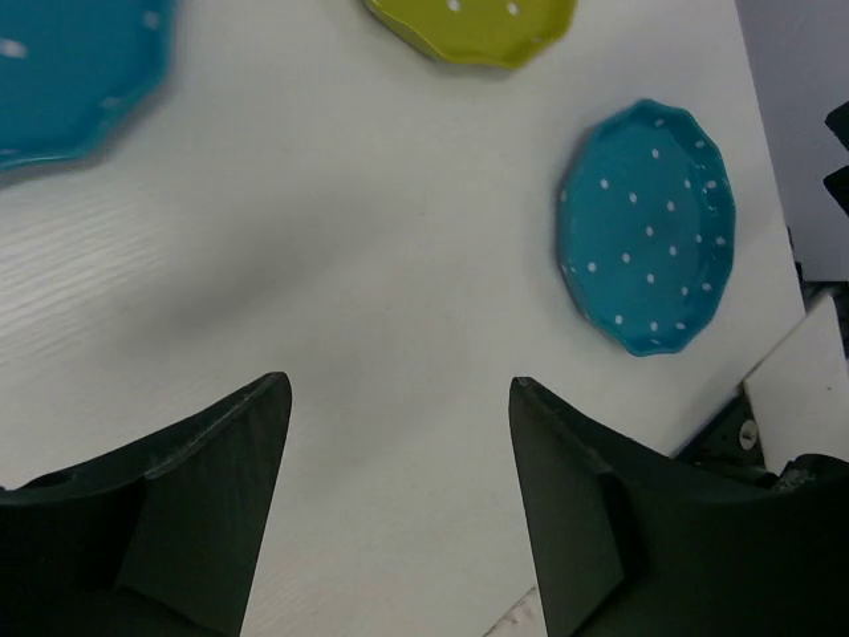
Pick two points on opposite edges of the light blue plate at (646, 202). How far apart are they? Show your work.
Real size ~ 19.5 cm
Edge pixels: (646, 100), (646, 354)
Apparent size = 354 - 100 = 254 px
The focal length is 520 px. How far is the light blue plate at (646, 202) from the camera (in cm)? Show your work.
Depth = focal length * real size / apparent size = 520 * 19.5 / 254 = 39.9 cm
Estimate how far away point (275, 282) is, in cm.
29.0
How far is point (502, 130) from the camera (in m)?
0.35
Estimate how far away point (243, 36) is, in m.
0.27
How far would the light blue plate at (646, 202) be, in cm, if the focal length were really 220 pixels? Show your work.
Depth = focal length * real size / apparent size = 220 * 19.5 / 254 = 16.9 cm
